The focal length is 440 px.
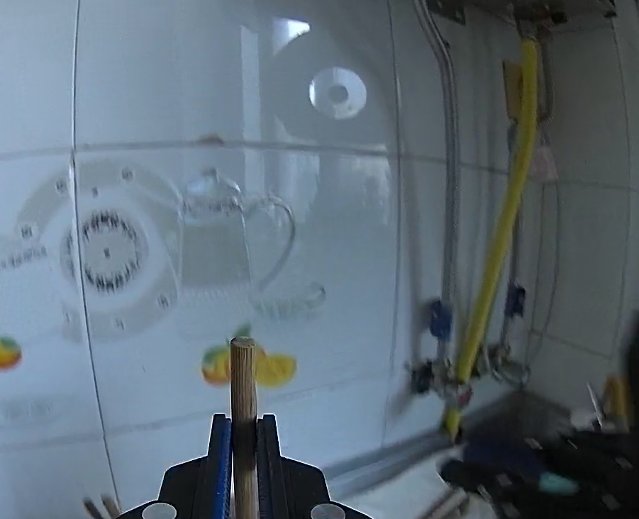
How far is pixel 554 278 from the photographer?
0.651m

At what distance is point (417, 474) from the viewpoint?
52.4 centimetres

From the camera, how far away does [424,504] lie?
540mm

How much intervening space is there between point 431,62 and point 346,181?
0.210m

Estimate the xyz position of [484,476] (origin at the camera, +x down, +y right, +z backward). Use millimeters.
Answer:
(115, 97, -211)

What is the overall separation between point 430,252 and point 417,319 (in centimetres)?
8.3

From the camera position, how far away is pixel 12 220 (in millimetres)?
282

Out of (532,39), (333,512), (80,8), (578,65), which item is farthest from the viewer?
(578,65)

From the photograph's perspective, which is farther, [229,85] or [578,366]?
[578,366]

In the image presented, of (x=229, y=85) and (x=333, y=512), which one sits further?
(x=229, y=85)

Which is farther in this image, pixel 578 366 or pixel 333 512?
pixel 578 366

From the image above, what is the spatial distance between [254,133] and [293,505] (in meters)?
0.355

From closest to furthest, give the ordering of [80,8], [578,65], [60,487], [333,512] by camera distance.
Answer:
[333,512]
[80,8]
[60,487]
[578,65]

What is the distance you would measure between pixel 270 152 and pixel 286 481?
348mm

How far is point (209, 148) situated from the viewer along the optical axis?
367mm

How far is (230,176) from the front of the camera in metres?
0.381

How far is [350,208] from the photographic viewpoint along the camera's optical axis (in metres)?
0.455

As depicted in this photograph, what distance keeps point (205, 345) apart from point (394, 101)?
1.098ft

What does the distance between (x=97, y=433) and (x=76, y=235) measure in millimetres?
182

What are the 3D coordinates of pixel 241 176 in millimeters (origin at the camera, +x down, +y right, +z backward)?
(-75, -68, -386)

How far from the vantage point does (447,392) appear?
49.5 centimetres

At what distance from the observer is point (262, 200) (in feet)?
1.312

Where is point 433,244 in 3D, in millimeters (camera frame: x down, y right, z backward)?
(-21, 141, -528)
